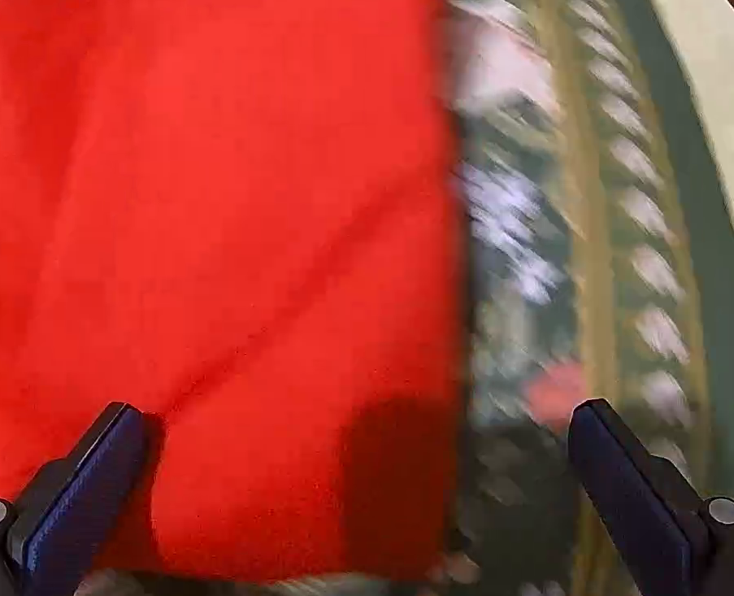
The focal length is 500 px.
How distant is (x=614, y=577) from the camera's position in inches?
4.20

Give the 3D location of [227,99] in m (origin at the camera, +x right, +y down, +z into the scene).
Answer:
(-0.043, -0.060, 0.140)

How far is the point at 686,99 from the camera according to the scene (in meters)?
0.156

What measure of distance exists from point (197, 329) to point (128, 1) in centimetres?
16.0

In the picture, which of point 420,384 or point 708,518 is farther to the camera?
point 420,384

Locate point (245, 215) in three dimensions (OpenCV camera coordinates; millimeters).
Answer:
(-33, -22, 131)

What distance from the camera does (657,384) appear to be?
4.86 inches

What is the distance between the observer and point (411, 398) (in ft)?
0.396

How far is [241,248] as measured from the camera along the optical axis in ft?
0.424

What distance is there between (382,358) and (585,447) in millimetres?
53

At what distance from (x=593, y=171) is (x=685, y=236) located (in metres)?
0.037

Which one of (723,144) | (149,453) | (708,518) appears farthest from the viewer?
(723,144)

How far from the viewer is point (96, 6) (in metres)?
0.175

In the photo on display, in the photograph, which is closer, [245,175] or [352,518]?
[352,518]

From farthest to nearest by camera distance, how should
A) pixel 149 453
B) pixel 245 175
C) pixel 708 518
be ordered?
pixel 245 175 → pixel 149 453 → pixel 708 518

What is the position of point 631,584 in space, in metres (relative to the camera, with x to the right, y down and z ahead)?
(0.071, 0.078, 0.105)

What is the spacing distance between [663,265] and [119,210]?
0.167 metres

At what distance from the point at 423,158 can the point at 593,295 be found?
63mm

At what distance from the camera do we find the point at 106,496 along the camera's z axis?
8.8 centimetres

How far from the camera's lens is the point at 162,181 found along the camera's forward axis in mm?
138

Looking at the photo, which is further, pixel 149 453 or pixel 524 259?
pixel 524 259

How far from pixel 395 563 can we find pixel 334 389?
0.156 feet

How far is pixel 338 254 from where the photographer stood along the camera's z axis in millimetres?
125
